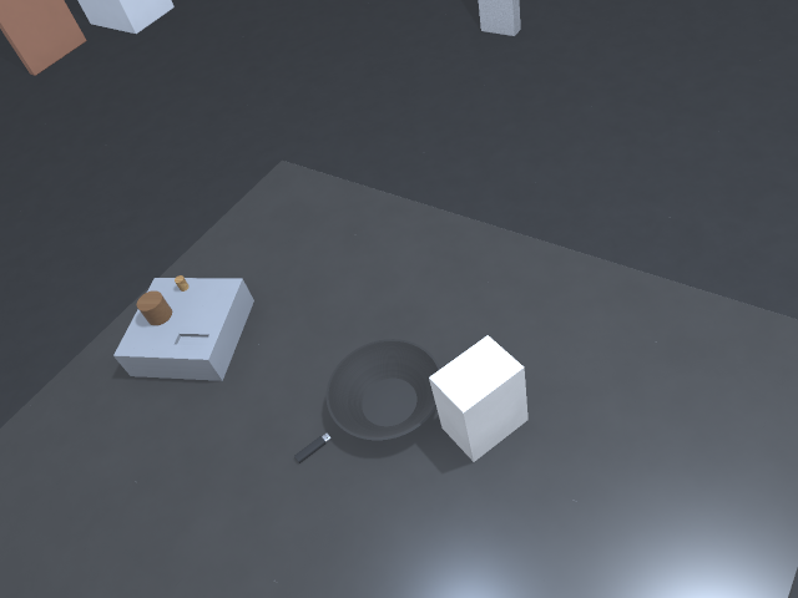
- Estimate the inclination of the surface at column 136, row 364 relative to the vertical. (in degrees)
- 0°
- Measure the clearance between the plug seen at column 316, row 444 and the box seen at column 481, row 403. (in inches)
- 5 in
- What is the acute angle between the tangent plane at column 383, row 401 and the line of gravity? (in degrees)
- 90°
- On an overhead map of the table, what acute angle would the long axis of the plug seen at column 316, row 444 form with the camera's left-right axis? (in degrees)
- 37°
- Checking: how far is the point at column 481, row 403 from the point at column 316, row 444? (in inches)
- 8 in
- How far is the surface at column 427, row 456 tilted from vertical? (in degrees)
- 90°
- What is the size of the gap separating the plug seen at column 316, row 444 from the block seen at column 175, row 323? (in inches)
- 6 in
